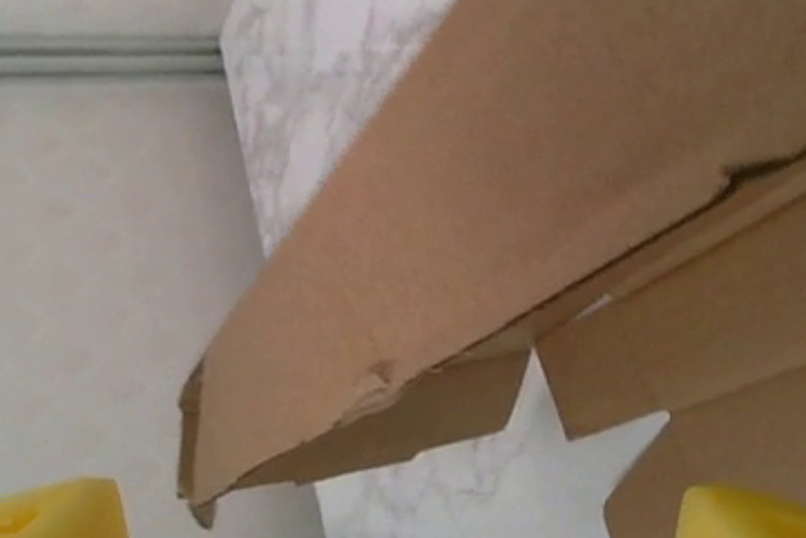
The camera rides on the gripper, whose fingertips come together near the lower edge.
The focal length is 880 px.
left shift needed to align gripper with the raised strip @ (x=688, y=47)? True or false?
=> false
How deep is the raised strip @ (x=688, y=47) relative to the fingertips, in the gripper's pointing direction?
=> 1.2 centimeters
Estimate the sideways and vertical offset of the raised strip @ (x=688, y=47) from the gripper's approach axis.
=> right 2.7 centimeters; up 4.9 centimeters
